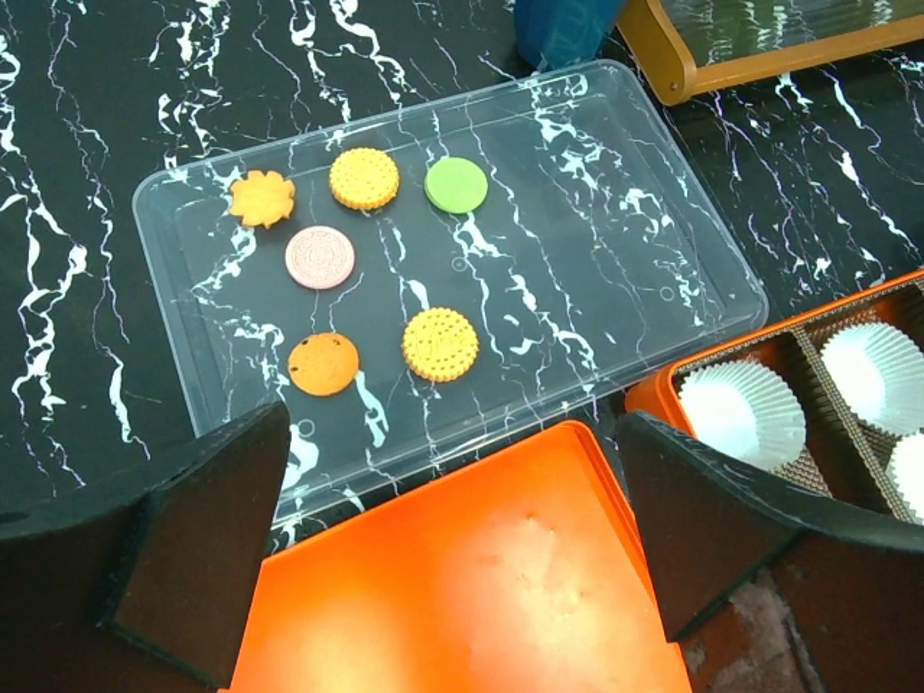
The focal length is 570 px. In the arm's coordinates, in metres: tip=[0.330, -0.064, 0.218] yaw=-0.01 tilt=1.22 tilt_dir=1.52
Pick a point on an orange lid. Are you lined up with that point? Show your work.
Orange lid: pixel (498, 578)
Where the gripper would land if lowered straight down: (427, 499)
Error right in the image ~ 0.043 m
Error up in the image ~ -0.045 m
Image right, in the arm's axes = (cos(yaw), sin(yaw)) = (cos(-0.01), sin(-0.01)) = (1.000, -0.010)
Image up, in the arm's axes = (-sin(yaw), cos(yaw)) = (0.010, 1.000)
Move = error right * image right + error up * image up = 0.043 * (1.000, -0.010) + (-0.045) * (0.010, 1.000) = (0.043, -0.045) m
Goal = tip + move = (0.330, -0.064) + (0.043, -0.045) = (0.373, -0.109) m
Length of the move = sqrt(0.043**2 + (-0.045)**2) = 0.062 m
Lined up (within 0.02 m)? 0.062 >= 0.02, so no
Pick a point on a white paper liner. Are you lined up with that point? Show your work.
White paper liner: pixel (739, 404)
Where the gripper would land if lowered straight down: (427, 499)
Error right in the image ~ 0.191 m
Error up in the image ~ 0.057 m
Image right, in the arm's axes = (cos(yaw), sin(yaw)) = (cos(-0.01), sin(-0.01)) = (1.000, -0.010)
Image up, in the arm's axes = (-sin(yaw), cos(yaw)) = (0.010, 1.000)
Move = error right * image right + error up * image up = 0.191 * (1.000, -0.010) + 0.057 * (0.010, 1.000) = (0.192, 0.055) m
Goal = tip + move = (0.330, -0.064) + (0.192, 0.055) = (0.522, -0.009) m
Length of the move = sqrt(0.192**2 + 0.055**2) = 0.200 m
Lined up (within 0.02 m)? 0.200 >= 0.02, so no
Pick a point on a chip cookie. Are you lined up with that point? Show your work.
Chip cookie: pixel (325, 360)
Where the gripper would land if lowered straight down: (427, 499)
Error right in the image ~ -0.067 m
Error up in the image ~ 0.082 m
Image right, in the arm's axes = (cos(yaw), sin(yaw)) = (cos(-0.01), sin(-0.01)) = (1.000, -0.010)
Image up, in the arm's axes = (-sin(yaw), cos(yaw)) = (0.010, 1.000)
Move = error right * image right + error up * image up = -0.067 * (1.000, -0.010) + 0.082 * (0.010, 1.000) = (-0.066, 0.083) m
Goal = tip + move = (0.330, -0.064) + (-0.066, 0.083) = (0.264, 0.019) m
Length of the move = sqrt((-0.066)**2 + 0.083**2) = 0.106 m
Lined up (within 0.02 m)? 0.106 >= 0.02, so no
